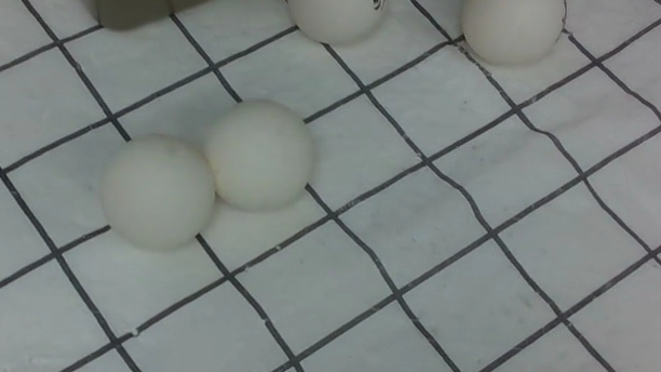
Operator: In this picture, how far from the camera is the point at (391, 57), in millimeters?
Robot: Around 410 mm
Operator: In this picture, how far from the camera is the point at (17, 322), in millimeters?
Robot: Around 317 mm
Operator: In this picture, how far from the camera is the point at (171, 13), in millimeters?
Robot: Around 396 mm
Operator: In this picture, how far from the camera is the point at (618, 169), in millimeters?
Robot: Around 405 mm
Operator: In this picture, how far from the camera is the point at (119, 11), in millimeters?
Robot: Around 367 mm
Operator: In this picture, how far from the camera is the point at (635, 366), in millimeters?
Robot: Around 361 mm
